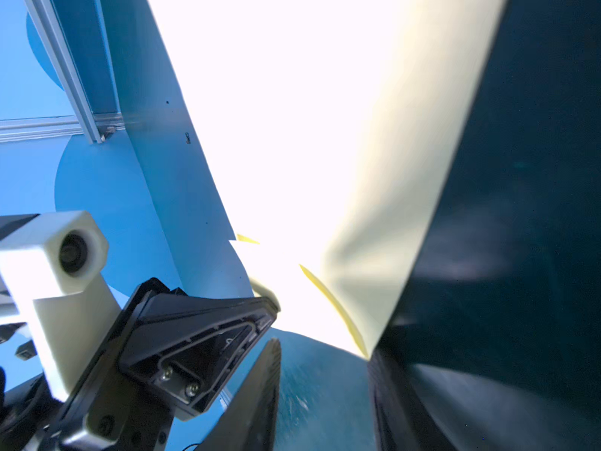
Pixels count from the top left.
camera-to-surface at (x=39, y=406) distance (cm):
14
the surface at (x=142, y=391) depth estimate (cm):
16
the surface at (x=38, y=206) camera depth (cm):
68
